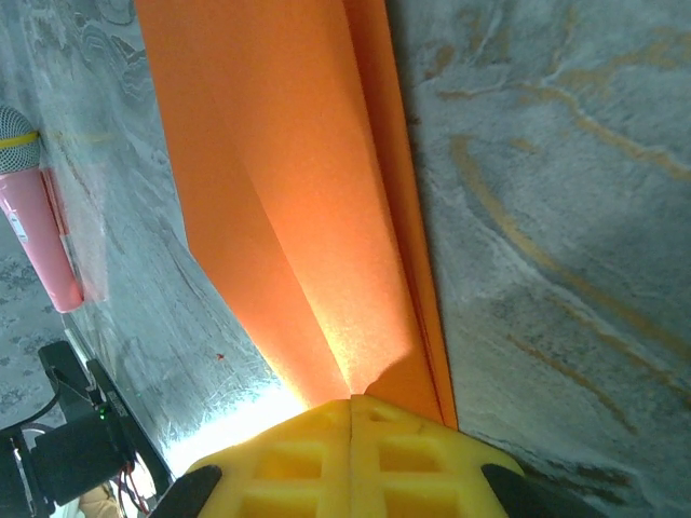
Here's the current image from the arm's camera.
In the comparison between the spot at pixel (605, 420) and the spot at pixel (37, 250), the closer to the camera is the spot at pixel (605, 420).
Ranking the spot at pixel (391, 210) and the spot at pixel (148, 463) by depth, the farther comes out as the spot at pixel (148, 463).
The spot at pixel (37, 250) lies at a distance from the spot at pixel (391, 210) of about 384 millimeters.
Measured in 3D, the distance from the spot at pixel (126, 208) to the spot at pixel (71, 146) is 94 millimeters.
